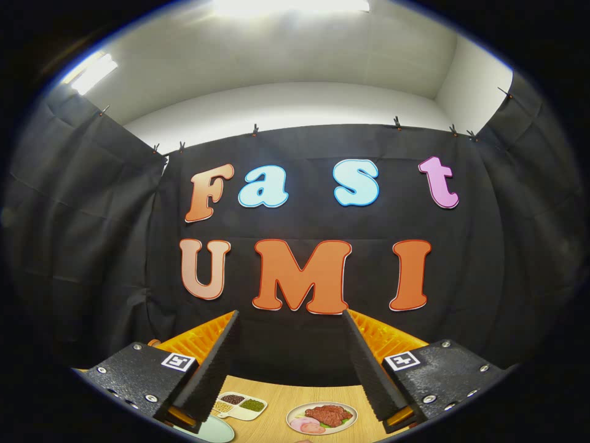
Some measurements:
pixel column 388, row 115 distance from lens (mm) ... 892
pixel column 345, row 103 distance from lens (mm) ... 982
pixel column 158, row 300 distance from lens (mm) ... 798
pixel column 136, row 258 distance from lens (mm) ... 815
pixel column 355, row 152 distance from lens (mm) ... 812
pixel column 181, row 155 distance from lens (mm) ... 1078
